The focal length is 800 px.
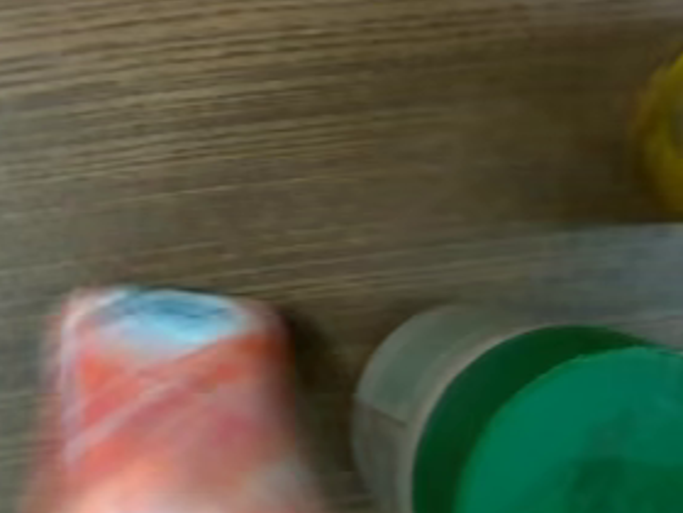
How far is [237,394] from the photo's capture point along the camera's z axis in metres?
0.19

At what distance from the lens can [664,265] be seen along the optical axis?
0.25 meters

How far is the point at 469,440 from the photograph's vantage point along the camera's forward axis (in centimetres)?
15.5

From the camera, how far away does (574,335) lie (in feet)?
0.55

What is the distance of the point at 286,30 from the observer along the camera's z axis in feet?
0.73

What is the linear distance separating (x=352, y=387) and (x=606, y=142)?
0.333 feet

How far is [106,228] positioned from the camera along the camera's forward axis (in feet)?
0.70

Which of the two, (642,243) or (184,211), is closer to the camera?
(184,211)

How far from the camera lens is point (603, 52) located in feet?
0.80

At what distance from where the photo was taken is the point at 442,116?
0.765ft

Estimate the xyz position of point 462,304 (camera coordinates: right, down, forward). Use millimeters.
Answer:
(33, 14, 232)

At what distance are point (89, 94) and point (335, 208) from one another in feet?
0.25

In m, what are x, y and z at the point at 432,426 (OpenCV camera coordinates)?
(0.019, 0.036, 0.171)

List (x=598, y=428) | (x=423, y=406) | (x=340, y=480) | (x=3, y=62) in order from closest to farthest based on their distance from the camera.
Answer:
(x=598, y=428) → (x=423, y=406) → (x=3, y=62) → (x=340, y=480)

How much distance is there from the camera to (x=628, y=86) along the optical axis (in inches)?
9.61

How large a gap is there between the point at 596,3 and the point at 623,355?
126 mm

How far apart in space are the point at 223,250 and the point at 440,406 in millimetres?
80

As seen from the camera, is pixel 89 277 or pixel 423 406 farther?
pixel 89 277

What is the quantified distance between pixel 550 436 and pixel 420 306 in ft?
0.28

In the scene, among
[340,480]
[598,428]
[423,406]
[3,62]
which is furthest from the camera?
[340,480]

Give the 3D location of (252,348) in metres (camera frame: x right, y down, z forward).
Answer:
(-0.023, 0.023, 0.198)

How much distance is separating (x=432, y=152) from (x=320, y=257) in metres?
0.04
